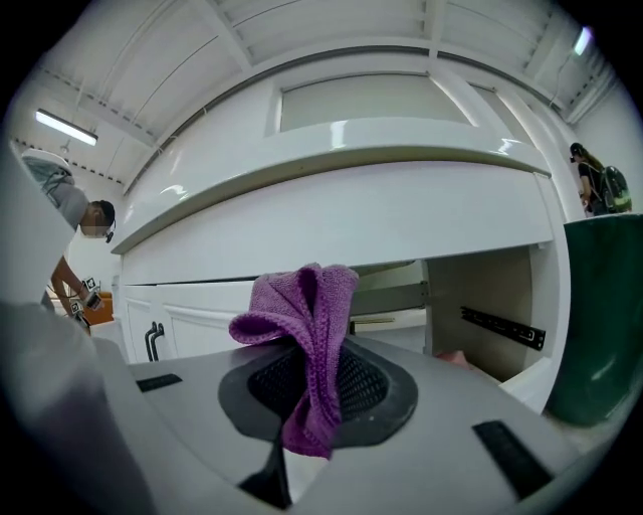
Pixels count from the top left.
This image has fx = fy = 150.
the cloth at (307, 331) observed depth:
0.078 m.
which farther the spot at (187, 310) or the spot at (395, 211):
The spot at (187, 310).
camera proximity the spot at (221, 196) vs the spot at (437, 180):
The spot at (437, 180).
